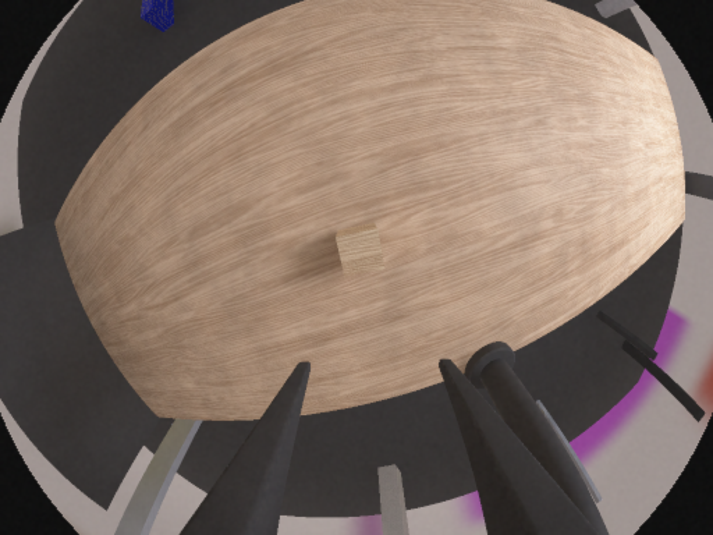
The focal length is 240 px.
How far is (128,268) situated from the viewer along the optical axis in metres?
0.277

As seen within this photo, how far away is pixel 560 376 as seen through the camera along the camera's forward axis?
1425mm

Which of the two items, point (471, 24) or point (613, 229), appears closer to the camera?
point (471, 24)

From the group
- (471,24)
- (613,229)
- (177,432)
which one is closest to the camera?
(471,24)

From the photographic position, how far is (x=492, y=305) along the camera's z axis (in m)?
0.301

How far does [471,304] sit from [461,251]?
7.9 cm

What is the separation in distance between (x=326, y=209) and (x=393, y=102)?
5.75 inches

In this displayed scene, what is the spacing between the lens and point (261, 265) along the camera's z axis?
279mm

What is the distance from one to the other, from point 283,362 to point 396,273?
0.211m

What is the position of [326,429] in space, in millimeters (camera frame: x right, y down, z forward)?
(-221, 1198, 1478)

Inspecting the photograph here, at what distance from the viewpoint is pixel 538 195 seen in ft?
0.824

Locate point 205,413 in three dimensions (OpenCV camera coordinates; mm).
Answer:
(-332, 319, 383)

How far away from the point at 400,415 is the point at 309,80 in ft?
5.837

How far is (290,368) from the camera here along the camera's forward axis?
0.331 m

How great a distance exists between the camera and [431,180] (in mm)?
249

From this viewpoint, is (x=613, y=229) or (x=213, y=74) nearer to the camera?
(x=213, y=74)

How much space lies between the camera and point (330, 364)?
0.327 m
